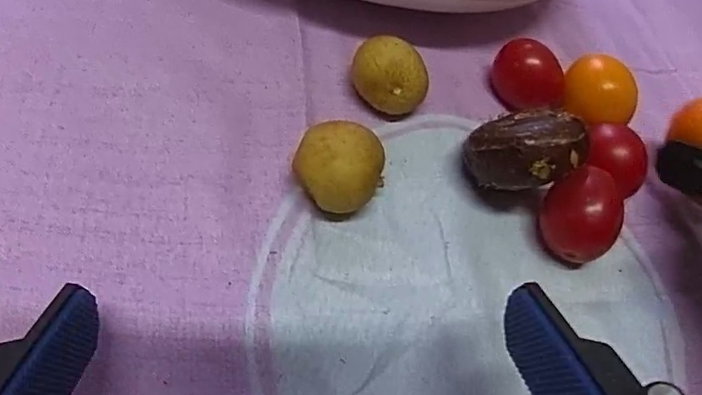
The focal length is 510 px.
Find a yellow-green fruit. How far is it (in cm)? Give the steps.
Pixel: (338, 162)
Edge pixels: (318, 206), (359, 124)
Size in pixels = √((359 − 318)² + (206 − 124)²) = 92 px
Actual size ≈ 2.6 cm
Depth = focal length × actual size / size in pixels = 510 × 2.6 / 92 = 14.4 cm
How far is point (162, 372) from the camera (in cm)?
11.7
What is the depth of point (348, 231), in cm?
15.1
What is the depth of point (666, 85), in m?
0.235
